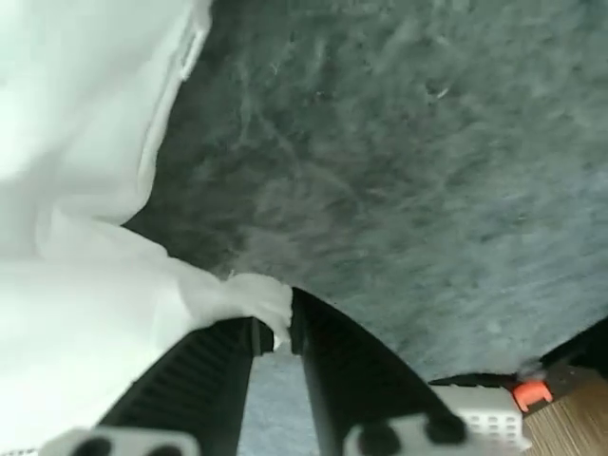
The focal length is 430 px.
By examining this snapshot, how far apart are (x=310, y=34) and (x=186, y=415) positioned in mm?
88

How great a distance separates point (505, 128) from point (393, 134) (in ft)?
0.11

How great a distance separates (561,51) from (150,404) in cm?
13.0

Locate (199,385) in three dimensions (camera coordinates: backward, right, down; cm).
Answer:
(-9.2, -2.0, 3.4)

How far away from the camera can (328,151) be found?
12.7 cm

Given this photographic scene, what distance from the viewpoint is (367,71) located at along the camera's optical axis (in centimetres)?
11.1

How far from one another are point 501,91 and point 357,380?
8.6 centimetres

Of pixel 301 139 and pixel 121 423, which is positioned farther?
pixel 301 139

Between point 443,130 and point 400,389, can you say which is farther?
point 443,130

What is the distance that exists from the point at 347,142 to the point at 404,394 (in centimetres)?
7.0

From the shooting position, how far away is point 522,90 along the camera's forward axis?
120mm

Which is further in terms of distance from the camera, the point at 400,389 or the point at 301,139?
the point at 301,139

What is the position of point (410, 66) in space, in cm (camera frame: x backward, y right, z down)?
(-11.2, 3.0, -4.0)

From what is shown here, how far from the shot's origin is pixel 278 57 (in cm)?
10.6

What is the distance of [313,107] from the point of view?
0.383 ft

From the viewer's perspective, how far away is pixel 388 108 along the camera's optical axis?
11.9cm

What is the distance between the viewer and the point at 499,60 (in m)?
0.11

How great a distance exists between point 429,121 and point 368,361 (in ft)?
0.23

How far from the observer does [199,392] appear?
90 mm

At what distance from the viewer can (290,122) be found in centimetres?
11.9

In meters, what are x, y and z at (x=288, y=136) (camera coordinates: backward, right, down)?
(-0.122, -0.002, -0.025)
